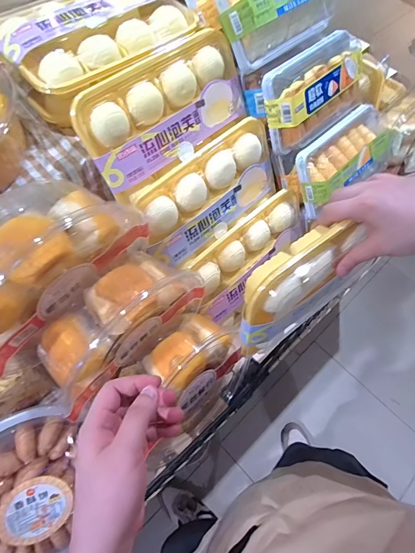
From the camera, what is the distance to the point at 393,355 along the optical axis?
1511 millimetres

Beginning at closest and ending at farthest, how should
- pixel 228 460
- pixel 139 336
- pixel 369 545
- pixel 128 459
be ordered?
pixel 128 459 → pixel 369 545 → pixel 139 336 → pixel 228 460

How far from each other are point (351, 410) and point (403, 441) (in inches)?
8.82

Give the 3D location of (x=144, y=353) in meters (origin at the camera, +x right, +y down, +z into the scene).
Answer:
(-0.087, 0.107, 0.471)

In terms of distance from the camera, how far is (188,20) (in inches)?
20.86

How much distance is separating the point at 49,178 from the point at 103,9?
267 mm

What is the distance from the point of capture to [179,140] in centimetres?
51.1

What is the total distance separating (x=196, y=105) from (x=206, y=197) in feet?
0.44

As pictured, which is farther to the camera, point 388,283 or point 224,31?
point 388,283

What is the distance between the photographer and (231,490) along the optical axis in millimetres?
1241

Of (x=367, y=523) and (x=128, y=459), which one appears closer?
(x=128, y=459)

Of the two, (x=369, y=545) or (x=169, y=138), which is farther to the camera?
(x=169, y=138)

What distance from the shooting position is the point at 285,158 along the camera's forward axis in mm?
609

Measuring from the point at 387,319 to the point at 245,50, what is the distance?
4.640 ft

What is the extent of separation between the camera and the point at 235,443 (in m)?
1.31

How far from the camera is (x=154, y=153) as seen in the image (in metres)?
0.49

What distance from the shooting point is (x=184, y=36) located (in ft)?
1.69

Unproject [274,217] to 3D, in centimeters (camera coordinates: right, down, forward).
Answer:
(12.0, -10.6, 61.1)

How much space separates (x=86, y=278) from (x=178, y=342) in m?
0.15

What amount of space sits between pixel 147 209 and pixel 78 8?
30.5cm

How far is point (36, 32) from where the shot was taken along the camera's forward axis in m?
0.47

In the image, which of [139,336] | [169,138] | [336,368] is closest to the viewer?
[139,336]

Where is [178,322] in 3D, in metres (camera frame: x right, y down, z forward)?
(-0.043, 0.068, 0.505)
